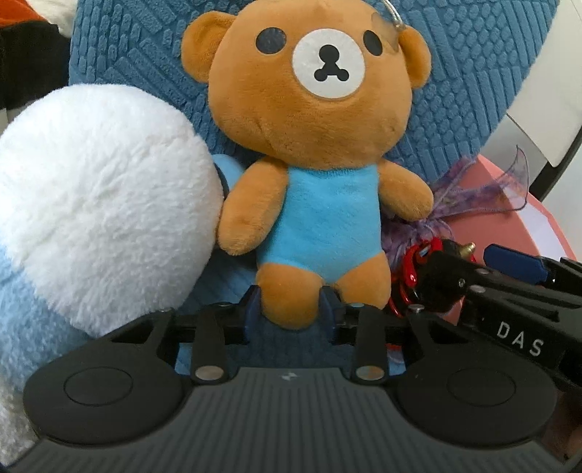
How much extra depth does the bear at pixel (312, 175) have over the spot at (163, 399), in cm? 10.5 centimetres
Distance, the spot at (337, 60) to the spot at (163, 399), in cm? 14.6 centimetres
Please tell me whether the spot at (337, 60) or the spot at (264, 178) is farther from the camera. the spot at (264, 178)
